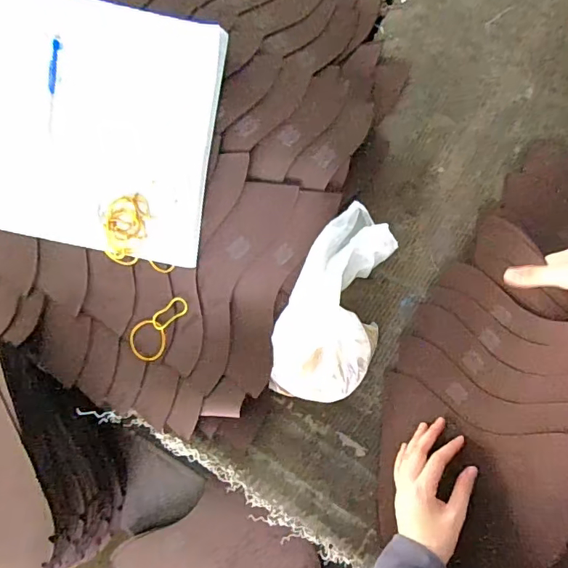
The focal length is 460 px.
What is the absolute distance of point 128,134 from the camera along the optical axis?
0.554m

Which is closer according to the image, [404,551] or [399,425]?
[404,551]

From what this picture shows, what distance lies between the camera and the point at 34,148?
0.573 m

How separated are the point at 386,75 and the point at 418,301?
0.898 feet

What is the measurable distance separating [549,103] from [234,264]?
412 millimetres

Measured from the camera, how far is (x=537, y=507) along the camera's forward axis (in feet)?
1.323

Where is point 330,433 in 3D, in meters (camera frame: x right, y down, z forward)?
(0.058, 0.183, 0.542)

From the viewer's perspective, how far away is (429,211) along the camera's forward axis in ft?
1.852

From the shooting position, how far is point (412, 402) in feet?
1.712

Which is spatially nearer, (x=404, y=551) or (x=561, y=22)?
(x=404, y=551)

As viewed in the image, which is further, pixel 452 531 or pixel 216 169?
pixel 216 169

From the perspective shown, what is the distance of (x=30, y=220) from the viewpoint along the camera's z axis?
1.939 feet

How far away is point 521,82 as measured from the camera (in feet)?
1.748

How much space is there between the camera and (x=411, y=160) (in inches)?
22.44

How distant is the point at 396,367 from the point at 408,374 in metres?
0.018

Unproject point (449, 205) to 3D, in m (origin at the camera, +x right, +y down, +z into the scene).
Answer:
(0.206, -0.094, 0.555)

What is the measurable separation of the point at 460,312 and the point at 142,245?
36.9 cm

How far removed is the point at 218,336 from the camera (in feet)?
1.859

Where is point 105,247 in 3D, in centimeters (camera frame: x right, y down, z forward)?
(-19.2, -3.6, 56.2)

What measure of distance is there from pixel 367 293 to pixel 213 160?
0.231 meters

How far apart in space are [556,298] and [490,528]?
0.252m
